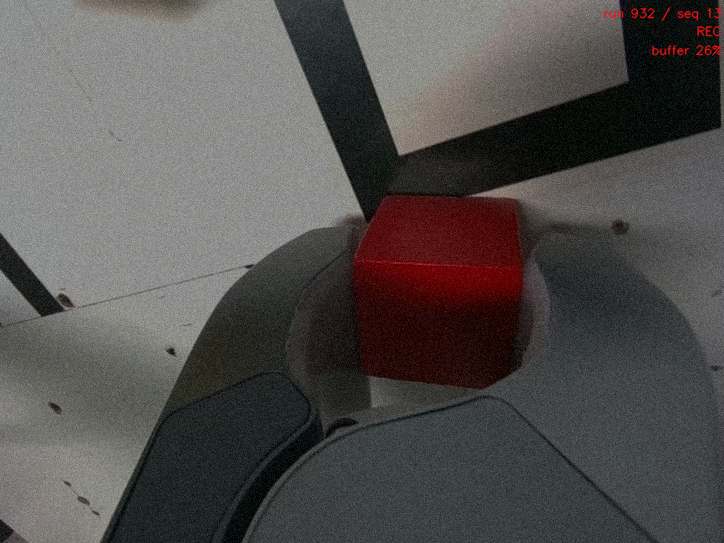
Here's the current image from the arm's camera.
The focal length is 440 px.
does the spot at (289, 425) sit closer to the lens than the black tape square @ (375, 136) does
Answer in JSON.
{"value": true}

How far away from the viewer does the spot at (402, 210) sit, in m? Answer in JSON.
{"value_m": 0.126}

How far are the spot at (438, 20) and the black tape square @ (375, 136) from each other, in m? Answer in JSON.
{"value_m": 0.035}

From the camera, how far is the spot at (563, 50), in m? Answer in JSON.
{"value_m": 0.108}

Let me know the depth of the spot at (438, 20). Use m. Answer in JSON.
{"value_m": 0.112}

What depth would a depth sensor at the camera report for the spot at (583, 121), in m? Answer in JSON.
{"value_m": 0.115}

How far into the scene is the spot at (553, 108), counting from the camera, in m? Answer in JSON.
{"value_m": 0.116}

